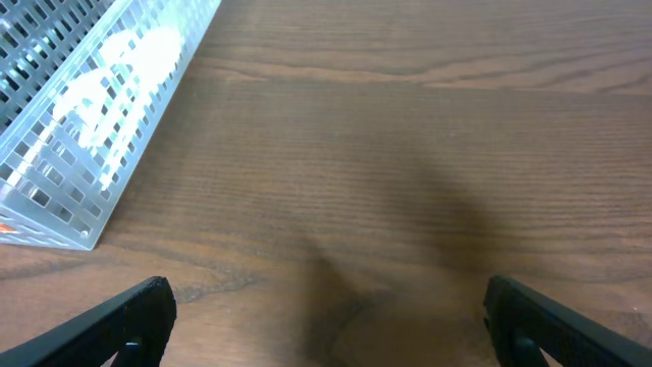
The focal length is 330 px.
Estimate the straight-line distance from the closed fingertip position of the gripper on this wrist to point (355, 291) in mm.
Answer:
107

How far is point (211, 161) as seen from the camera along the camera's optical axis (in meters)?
0.254

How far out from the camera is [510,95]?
27.9cm

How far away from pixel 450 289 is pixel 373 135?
126 mm

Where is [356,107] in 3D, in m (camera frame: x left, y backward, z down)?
(-0.028, -0.279, -0.063)

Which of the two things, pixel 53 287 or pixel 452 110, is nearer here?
pixel 53 287

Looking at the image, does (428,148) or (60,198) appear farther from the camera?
(428,148)

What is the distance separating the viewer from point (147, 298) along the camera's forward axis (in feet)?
0.285

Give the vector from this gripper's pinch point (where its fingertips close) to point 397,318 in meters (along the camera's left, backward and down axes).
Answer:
(-0.042, -0.091, 0.042)

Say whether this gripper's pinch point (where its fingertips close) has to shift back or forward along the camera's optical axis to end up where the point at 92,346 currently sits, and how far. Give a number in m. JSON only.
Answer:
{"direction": "back", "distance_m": 0.028}

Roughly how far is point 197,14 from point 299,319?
1.014 ft

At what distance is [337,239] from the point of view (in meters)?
0.214

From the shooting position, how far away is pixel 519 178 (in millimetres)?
233

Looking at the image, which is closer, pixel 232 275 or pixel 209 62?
pixel 232 275

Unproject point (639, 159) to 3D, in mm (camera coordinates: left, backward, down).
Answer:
(-229, -237, -16)

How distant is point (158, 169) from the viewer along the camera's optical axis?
25.2cm

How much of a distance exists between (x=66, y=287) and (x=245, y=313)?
11.5cm

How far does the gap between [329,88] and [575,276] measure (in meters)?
0.224

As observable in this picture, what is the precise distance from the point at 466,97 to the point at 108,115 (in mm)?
272

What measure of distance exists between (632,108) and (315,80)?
0.261m

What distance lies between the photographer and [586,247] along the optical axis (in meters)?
0.203

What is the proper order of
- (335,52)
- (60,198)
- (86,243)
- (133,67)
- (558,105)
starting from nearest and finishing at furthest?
1. (60,198)
2. (86,243)
3. (133,67)
4. (558,105)
5. (335,52)

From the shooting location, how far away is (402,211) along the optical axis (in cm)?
22.3

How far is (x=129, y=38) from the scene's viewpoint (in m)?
0.232

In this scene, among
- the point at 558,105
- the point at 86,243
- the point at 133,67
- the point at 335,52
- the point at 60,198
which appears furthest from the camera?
the point at 335,52

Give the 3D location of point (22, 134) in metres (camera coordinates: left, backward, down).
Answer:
(0.145, -0.158, -0.023)

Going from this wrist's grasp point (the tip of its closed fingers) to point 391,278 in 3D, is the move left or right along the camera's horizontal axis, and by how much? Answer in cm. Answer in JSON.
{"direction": "right", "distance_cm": 4.1}
